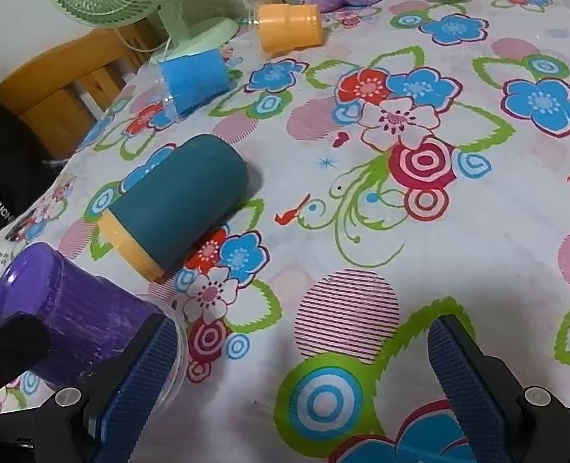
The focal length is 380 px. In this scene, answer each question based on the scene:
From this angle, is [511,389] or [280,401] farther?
[280,401]

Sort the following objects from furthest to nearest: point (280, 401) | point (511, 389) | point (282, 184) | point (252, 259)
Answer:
point (282, 184) > point (252, 259) > point (280, 401) > point (511, 389)

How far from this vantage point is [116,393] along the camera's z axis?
0.247ft

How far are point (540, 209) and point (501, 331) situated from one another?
0.085 meters

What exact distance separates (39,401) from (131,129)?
0.356 metres

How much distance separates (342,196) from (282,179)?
0.179 feet

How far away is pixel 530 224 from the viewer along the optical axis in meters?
0.188

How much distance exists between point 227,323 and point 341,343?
72 millimetres

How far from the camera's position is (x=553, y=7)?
0.331m

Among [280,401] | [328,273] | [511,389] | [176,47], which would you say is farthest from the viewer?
[176,47]

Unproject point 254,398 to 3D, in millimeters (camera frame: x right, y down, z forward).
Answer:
(-17, 89, 187)

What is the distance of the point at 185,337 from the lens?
0.227m

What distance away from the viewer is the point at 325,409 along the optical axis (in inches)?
6.73

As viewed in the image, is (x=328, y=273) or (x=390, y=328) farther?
(x=328, y=273)

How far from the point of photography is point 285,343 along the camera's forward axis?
20.2 centimetres

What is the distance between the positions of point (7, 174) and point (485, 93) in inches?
42.06

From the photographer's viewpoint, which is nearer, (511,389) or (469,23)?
(511,389)

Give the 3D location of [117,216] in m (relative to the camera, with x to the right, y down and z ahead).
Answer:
(-0.113, -0.009, 0.235)

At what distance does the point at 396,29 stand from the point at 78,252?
1.420 ft

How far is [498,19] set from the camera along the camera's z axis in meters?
0.343

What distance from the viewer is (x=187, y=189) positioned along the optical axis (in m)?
0.248

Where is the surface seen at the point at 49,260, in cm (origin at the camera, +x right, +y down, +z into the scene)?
(-9.3, 1.2, 12.7)

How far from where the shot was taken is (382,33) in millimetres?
395
